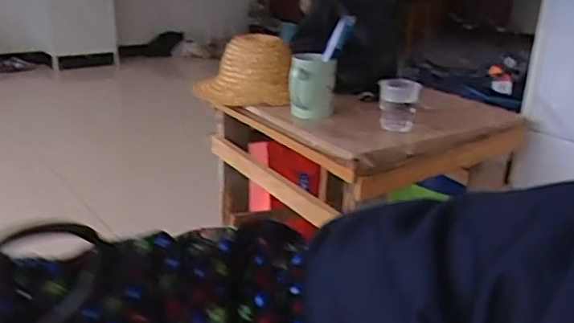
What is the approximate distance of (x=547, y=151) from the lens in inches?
44.14

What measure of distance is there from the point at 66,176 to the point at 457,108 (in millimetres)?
1384

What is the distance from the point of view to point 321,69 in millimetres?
948

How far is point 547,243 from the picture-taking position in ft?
0.613

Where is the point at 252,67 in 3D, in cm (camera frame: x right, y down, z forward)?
(-7.0, -19.4, 111.0)

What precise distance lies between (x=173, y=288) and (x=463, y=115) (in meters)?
0.834

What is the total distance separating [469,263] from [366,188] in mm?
667

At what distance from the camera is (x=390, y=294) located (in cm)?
21.6

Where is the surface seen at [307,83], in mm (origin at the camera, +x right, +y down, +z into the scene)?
(37, -141, 982)

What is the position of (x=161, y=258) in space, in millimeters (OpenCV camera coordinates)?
(-66, 51, 284)

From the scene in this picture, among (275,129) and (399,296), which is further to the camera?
(275,129)

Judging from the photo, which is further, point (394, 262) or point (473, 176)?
point (473, 176)

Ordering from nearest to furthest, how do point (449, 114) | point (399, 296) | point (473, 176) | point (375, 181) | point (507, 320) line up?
point (507, 320) < point (399, 296) < point (375, 181) < point (449, 114) < point (473, 176)

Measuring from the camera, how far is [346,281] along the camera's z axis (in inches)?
9.51

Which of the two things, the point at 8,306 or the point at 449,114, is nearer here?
the point at 8,306

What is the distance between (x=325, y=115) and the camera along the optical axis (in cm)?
97.4

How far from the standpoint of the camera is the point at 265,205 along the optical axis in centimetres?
138.3

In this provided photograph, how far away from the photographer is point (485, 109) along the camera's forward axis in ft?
3.503

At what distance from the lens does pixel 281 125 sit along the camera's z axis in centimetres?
97.2

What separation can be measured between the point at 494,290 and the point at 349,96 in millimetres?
930

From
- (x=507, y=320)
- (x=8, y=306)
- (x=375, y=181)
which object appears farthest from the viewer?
(x=375, y=181)

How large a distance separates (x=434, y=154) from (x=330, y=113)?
0.654 ft

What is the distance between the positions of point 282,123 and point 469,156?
0.342m
